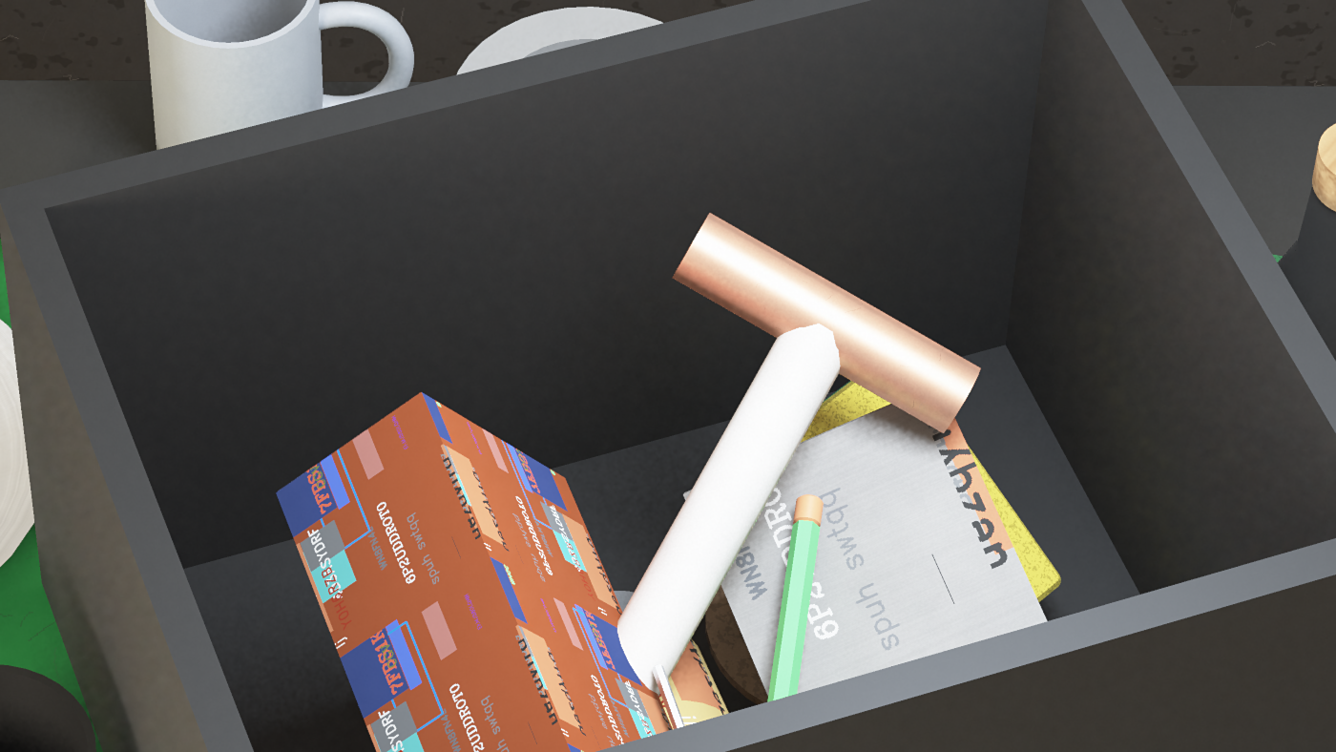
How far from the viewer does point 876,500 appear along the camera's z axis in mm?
1714

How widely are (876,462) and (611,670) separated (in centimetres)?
14.0

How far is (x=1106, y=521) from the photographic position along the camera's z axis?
1.840m

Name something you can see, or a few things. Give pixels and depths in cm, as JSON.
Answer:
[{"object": "mug", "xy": [252, 61], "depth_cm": 187.8}]

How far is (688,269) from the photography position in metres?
1.697

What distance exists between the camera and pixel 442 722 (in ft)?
5.220

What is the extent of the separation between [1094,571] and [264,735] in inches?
12.55

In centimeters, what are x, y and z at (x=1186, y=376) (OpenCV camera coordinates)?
(18.4, 0.0, 171.6)

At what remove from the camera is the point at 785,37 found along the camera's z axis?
5.629 ft

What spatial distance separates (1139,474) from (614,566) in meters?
0.201

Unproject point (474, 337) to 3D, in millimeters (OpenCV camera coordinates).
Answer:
(-71, -14, 1779)

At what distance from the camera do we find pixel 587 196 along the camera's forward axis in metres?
1.742

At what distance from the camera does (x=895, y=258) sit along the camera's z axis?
183.4 centimetres

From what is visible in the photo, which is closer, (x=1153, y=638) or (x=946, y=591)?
(x=1153, y=638)

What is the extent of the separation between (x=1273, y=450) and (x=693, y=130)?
9.52 inches

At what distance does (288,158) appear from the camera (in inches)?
65.72

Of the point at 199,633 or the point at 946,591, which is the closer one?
the point at 199,633

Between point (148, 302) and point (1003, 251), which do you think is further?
point (1003, 251)
